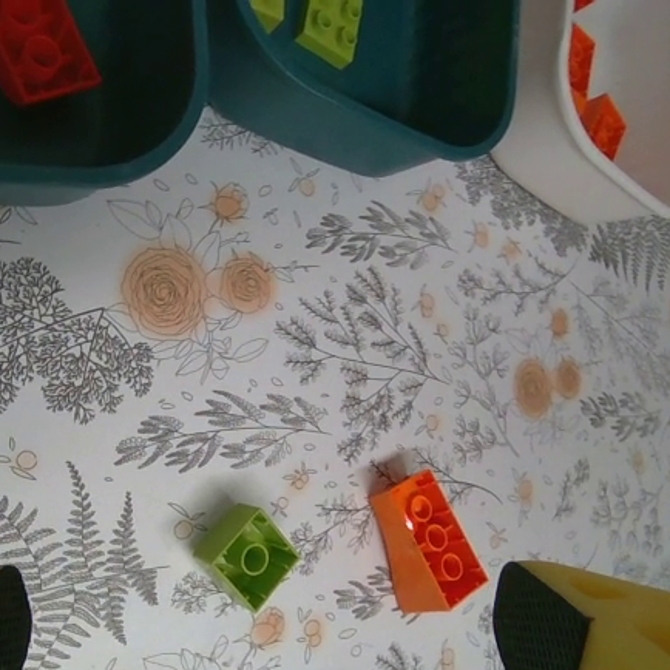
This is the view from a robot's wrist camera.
Is the light green lego brick located at column 331, row 27 less than 8 inches away from the gripper tips or not?
(A) Yes
(B) No
B
To grab the red lego located at column 30, row 39, do I steer left or right?
(A) left
(B) right
A
In the eye-in-hand camera, how far vertically is the red lego located at column 30, row 39 from the gripper's approach line?
(A) 3.4 inches up
(B) 3.4 inches down
A
Along the approach direction, how far is the small green brick located at column 246, row 551 past the fingertips?
(A) 5.2 inches
(B) 2.5 inches
A
how far forward must the claw go to be level with the red lego located at column 30, row 39
(A) 7.0 inches
(B) 13.2 inches
A
